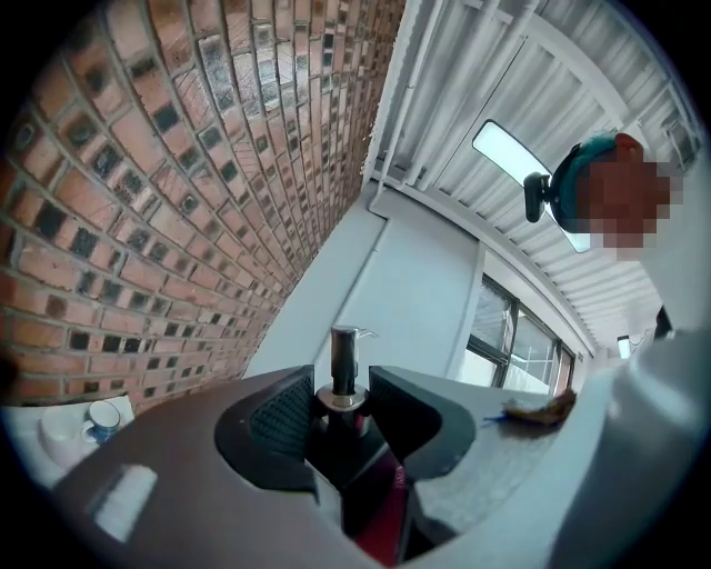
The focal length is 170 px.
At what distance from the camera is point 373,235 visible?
1.356 m

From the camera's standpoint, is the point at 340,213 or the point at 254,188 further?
the point at 340,213

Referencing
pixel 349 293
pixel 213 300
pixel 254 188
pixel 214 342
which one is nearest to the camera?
pixel 254 188

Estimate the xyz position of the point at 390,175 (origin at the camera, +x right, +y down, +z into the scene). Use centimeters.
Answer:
(30.9, -103.4, 142.4)

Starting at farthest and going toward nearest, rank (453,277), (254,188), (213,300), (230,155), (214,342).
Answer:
(453,277) → (214,342) → (213,300) → (254,188) → (230,155)

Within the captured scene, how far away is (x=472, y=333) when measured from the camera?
156.3 cm

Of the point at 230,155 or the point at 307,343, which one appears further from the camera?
the point at 307,343

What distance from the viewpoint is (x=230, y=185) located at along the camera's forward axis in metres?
0.325

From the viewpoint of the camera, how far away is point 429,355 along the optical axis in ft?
3.714

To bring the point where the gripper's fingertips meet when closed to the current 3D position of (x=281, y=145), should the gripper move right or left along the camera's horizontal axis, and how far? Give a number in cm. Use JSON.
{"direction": "left", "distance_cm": 23.6}

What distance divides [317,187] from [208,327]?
751mm

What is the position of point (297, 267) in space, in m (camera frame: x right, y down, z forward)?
(-0.380, -0.101, 1.012)

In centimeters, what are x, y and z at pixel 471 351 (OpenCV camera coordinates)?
(118.0, 71.3, 148.2)

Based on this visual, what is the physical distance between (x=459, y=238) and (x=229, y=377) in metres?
2.125

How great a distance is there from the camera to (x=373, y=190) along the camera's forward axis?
150.3cm

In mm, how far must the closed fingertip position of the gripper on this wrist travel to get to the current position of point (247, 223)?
552

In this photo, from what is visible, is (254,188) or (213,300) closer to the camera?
(254,188)

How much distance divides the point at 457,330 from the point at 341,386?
1413 millimetres

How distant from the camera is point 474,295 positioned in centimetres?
129.4

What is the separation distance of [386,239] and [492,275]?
1423mm

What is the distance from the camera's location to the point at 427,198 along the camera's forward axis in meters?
1.409

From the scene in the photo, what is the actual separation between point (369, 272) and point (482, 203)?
1.340 meters

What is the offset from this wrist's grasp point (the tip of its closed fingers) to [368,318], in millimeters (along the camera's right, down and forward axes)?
(63, 191, 1039)

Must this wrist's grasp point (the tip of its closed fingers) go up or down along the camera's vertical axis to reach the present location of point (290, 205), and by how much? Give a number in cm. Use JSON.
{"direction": "up", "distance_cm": 37.4}

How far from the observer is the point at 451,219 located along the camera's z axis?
1467 millimetres

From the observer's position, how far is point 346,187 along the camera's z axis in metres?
1.056

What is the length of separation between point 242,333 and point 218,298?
0.343 meters
